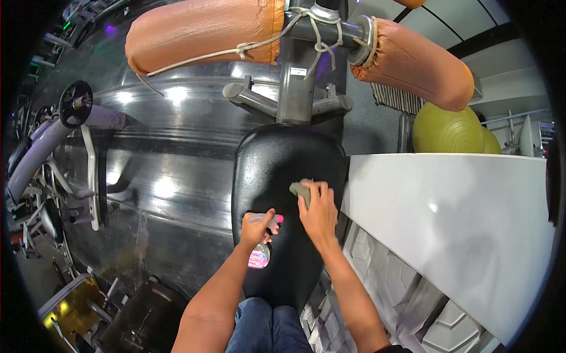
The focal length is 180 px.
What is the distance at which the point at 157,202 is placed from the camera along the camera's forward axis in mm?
947

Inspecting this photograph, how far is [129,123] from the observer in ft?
2.828

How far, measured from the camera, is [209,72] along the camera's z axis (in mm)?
857

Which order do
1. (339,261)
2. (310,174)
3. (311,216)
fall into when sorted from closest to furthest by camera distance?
1. (339,261)
2. (311,216)
3. (310,174)

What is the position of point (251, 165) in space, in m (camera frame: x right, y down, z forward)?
(-0.079, -0.038, 0.449)

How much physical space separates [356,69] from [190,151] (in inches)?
36.64

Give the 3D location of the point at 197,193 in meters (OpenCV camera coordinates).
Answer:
(-0.491, 0.074, 0.961)

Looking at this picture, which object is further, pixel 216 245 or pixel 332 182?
pixel 216 245

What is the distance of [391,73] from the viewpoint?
18.8cm

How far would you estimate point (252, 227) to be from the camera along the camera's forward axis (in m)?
0.428

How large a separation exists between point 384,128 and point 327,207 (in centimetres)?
86.9

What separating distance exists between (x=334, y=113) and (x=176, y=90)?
0.949 meters

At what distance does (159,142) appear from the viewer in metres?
0.893

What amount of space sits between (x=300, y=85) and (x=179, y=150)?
79.7 centimetres

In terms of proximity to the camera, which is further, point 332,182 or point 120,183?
point 120,183

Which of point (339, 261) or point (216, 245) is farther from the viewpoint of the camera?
point (216, 245)

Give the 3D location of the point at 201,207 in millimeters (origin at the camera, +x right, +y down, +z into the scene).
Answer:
(-473, 152, 970)

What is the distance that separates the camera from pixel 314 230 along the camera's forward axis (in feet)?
1.270

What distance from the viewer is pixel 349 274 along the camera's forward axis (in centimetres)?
32.4

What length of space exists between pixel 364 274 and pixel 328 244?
22.4 cm

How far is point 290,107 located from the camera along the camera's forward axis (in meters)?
0.466

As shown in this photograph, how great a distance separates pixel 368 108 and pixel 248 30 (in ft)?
3.309

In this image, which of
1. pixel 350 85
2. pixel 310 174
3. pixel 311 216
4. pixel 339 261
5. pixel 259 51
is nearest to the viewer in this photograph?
pixel 259 51
